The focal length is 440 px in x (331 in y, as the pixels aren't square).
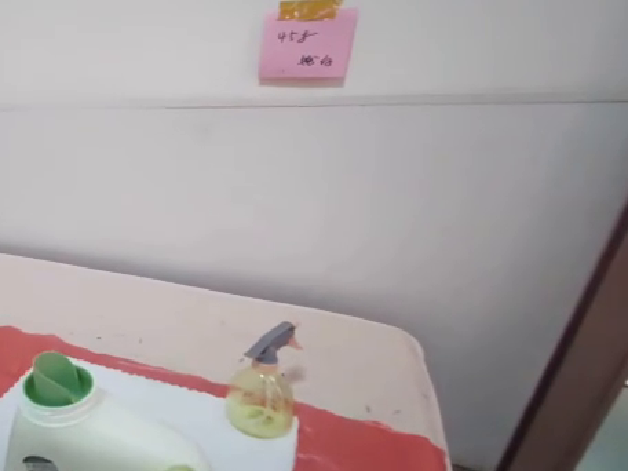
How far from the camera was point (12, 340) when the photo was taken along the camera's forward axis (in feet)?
2.02

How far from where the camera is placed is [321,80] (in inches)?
31.14

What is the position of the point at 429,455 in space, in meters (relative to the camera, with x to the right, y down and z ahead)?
(0.114, 0.341, 0.661)

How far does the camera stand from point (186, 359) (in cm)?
70.6

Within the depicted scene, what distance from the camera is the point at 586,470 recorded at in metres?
1.13

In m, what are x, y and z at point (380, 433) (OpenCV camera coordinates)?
(0.065, 0.324, 0.663)

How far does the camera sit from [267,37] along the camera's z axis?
0.76 meters

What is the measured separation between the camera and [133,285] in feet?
3.01

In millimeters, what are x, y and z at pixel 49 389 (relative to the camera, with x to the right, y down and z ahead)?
(-172, 148, 273)

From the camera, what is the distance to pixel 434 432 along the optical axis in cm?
71.6

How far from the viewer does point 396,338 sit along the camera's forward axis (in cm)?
92.3

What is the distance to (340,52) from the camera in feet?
2.54
